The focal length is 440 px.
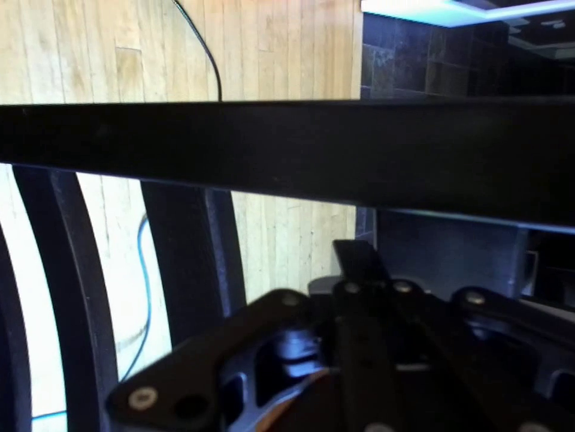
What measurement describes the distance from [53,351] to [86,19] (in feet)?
2.469

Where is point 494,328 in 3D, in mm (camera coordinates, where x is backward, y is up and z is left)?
(-113, -29, -52)

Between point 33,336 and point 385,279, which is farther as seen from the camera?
point 33,336

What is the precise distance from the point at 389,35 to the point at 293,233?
0.930 m

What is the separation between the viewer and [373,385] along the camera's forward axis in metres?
0.081

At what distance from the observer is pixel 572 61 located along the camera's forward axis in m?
4.448

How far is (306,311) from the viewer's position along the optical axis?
11.8 cm

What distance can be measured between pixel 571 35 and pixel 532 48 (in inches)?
17.23

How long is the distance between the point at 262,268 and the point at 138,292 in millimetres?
446

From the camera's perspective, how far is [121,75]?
1.007 metres

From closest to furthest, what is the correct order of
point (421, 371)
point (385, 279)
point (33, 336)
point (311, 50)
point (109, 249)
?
point (421, 371) < point (385, 279) < point (33, 336) < point (109, 249) < point (311, 50)

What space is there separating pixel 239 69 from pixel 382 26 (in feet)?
2.627

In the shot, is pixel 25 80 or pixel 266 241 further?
pixel 266 241

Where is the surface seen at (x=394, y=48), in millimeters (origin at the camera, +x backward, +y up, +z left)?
(-1851, 699, -445)

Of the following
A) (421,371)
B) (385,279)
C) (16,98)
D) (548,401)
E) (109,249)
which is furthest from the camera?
(109,249)

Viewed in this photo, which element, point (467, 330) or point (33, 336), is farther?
point (33, 336)

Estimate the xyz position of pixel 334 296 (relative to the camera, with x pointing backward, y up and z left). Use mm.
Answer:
(-125, -23, -13)

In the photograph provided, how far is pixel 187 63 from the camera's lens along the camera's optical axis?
1128 millimetres

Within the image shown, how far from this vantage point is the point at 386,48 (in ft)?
5.936

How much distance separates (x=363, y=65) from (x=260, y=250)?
0.837 m

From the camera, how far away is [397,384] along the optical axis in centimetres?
8.3

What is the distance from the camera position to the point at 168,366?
94mm

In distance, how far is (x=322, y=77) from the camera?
4.989 feet
